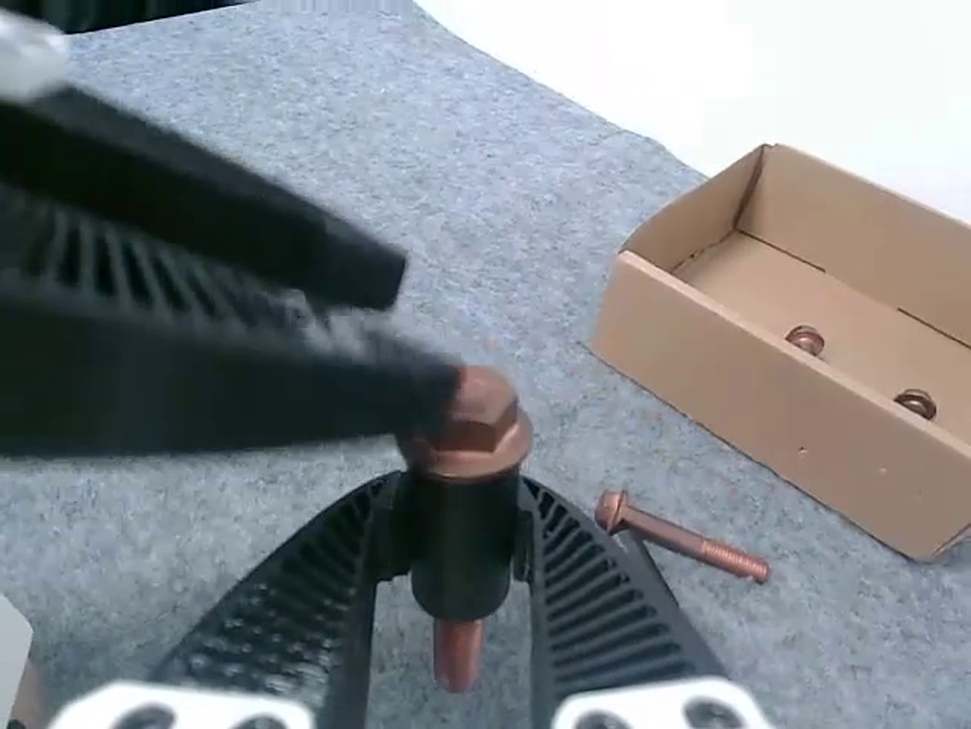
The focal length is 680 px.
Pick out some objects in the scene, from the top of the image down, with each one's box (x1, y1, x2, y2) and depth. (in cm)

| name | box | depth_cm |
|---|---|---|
| cardboard box | [592, 146, 971, 560] | 42.5 |
| copper nut | [398, 366, 533, 481] | 11.0 |

